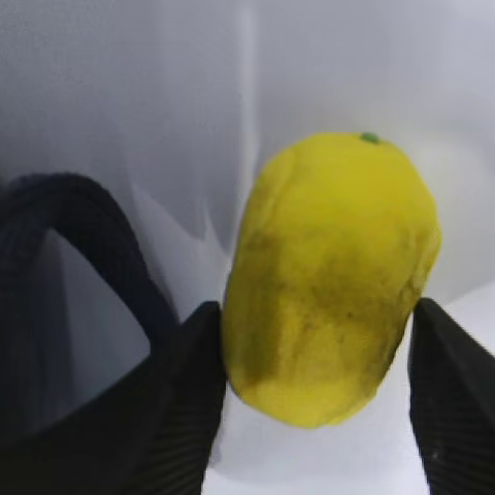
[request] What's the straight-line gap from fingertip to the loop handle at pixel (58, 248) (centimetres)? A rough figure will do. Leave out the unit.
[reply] 9
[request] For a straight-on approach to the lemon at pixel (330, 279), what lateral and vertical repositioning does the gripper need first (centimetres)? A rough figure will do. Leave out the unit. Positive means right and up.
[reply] (0, 2)
